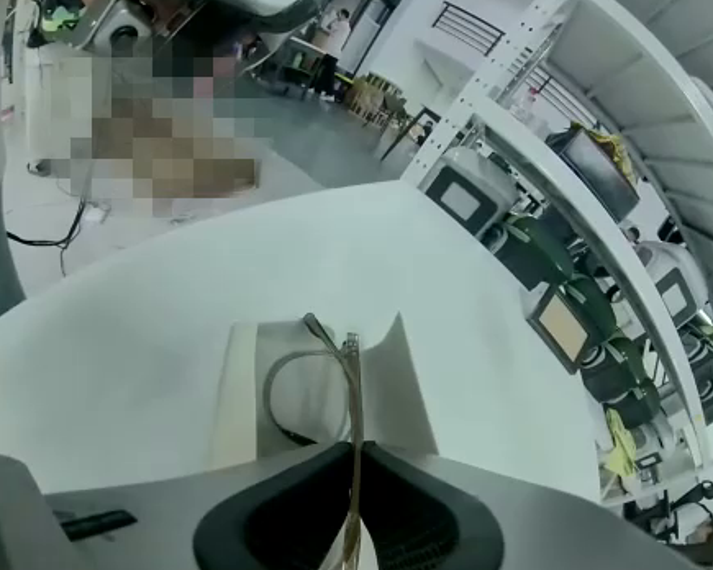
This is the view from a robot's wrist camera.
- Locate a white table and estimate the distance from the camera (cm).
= (148, 285), 13.0cm
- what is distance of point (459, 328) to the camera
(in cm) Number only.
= 26.9
